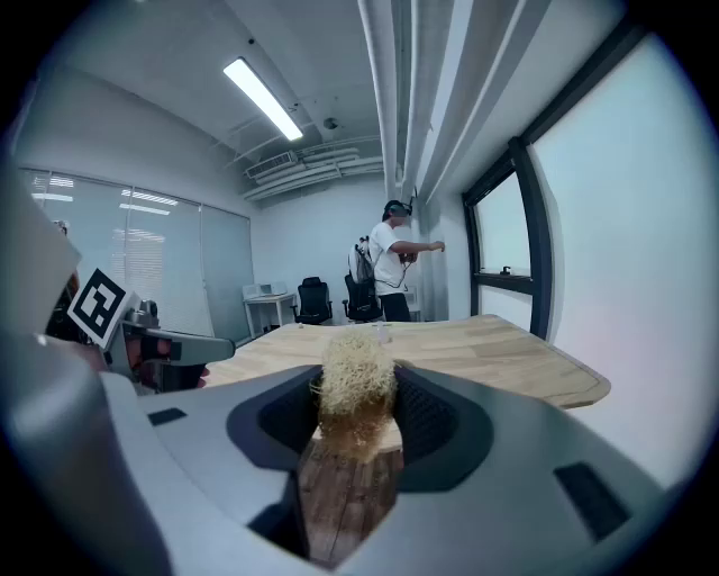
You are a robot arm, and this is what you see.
[INFO] the scrubber at pixel <356, 384> range from camera (m): 0.1
[INFO] distance camera to pixel <390, 149> (m): 1.1
[INFO] straight-line distance the scrubber at pixel <356, 384> to pixel <217, 224> (m): 3.3
[INFO] pixel <424, 335> or pixel <379, 171> farther away: pixel <379, 171>
[INFO] larger camera distance pixel <217, 224> or pixel <299, 214>: pixel <299, 214>
[INFO] range pixel <265, 263> to pixel <299, 214> (m): 1.2
